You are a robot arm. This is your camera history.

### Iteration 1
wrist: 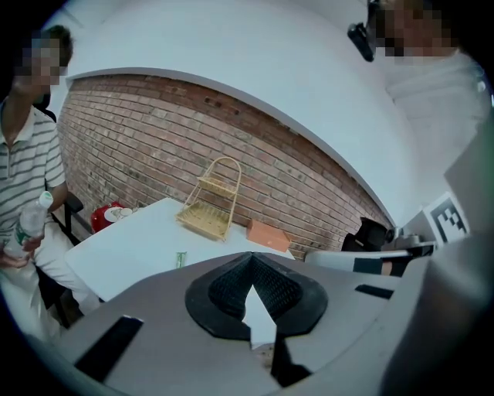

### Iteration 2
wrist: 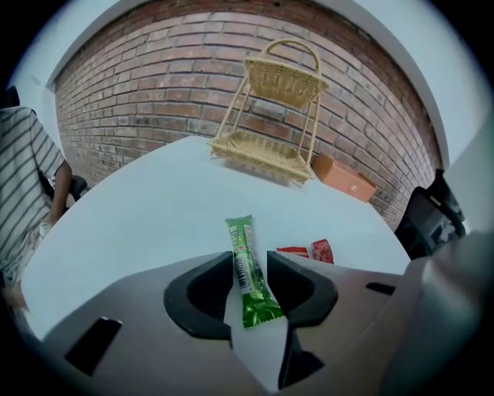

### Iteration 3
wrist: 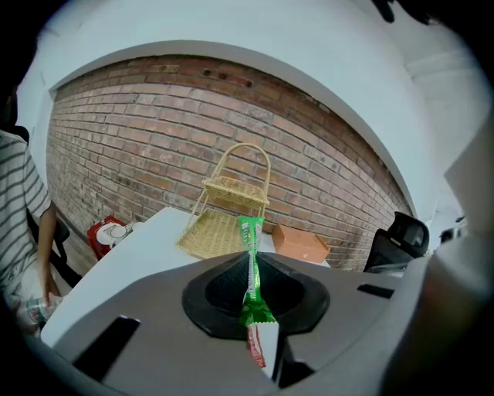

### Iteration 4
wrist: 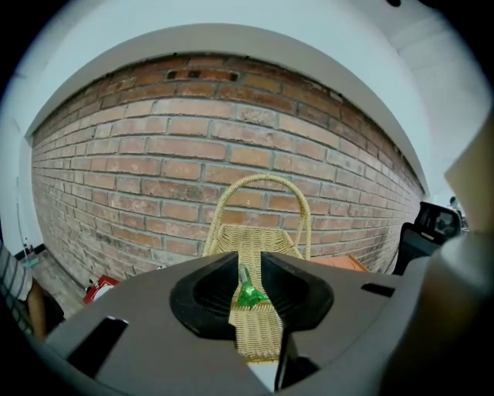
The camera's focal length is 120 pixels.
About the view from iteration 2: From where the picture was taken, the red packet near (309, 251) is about 13.3 centimetres away.
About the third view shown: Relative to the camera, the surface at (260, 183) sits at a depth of 50.2 centimetres.
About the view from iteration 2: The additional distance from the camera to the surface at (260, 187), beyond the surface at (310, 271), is 16.8 centimetres.
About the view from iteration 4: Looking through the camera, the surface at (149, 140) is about 24.8 centimetres away.
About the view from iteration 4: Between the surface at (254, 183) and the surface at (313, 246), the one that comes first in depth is the surface at (254, 183).
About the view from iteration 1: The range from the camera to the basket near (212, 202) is 67.8 centimetres.
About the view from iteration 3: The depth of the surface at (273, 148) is 46.8 centimetres.
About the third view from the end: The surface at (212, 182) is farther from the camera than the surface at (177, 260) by 11.1 centimetres.
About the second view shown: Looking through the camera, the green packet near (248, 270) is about 9.4 centimetres away.
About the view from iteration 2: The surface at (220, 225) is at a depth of 13.8 centimetres.
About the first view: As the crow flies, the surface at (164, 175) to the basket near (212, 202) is 34.3 centimetres.
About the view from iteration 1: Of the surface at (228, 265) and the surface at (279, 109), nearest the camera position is the surface at (228, 265).
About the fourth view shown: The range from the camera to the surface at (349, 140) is 33.6 centimetres.
